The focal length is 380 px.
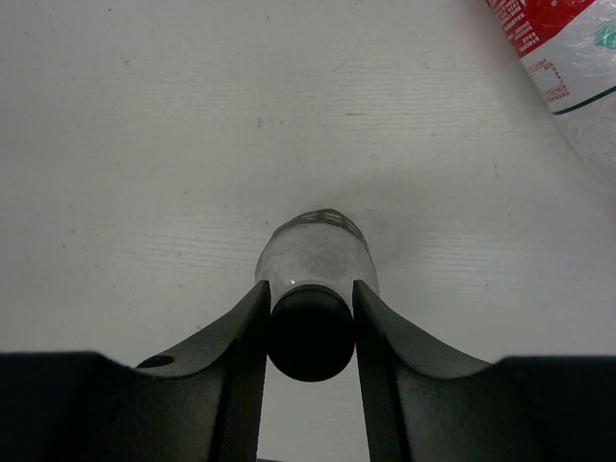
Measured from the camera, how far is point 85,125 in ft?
0.889

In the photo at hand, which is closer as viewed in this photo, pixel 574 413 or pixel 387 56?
pixel 574 413

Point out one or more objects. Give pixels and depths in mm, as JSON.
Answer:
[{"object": "dark cap", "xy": [312, 335], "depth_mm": 129}]

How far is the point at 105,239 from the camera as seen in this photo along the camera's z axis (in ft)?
0.943

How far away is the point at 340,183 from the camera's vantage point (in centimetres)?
25.5

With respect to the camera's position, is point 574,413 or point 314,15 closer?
point 574,413

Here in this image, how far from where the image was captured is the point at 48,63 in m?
0.265

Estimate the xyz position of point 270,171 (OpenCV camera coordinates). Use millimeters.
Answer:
(-31, -45, 260)

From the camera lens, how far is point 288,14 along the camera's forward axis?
23.7 cm

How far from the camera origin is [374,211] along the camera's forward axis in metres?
0.256

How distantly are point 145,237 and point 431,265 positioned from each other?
0.685ft

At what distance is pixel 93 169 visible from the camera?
27.7cm

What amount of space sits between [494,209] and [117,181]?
0.264 m

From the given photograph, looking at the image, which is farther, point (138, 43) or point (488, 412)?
point (138, 43)

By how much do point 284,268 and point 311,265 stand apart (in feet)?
0.044

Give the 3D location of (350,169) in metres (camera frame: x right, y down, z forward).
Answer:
(0.023, -0.045, 0.252)

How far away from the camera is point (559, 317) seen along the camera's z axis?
10.01 inches

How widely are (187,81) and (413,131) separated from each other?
0.508ft
